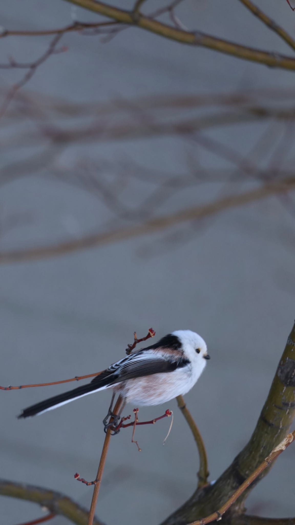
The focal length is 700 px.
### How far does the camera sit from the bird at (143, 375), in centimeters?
46.2 centimeters

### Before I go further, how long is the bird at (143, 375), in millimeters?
133 millimeters

